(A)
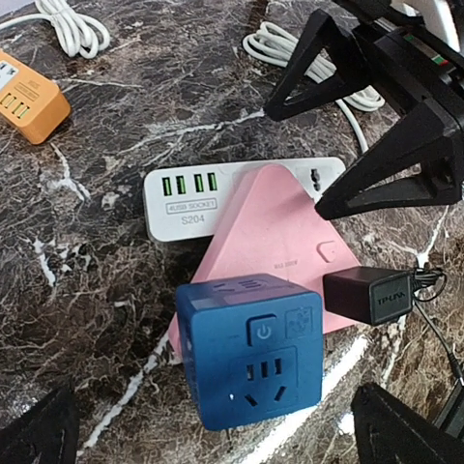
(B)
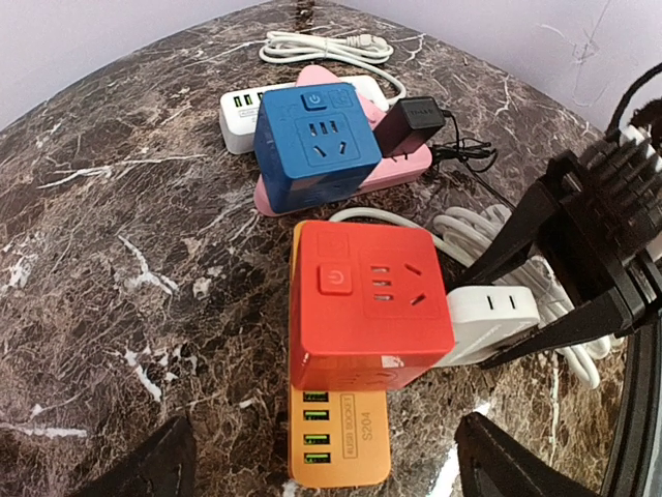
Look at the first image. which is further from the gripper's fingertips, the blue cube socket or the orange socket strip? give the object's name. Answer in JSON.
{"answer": "orange socket strip"}
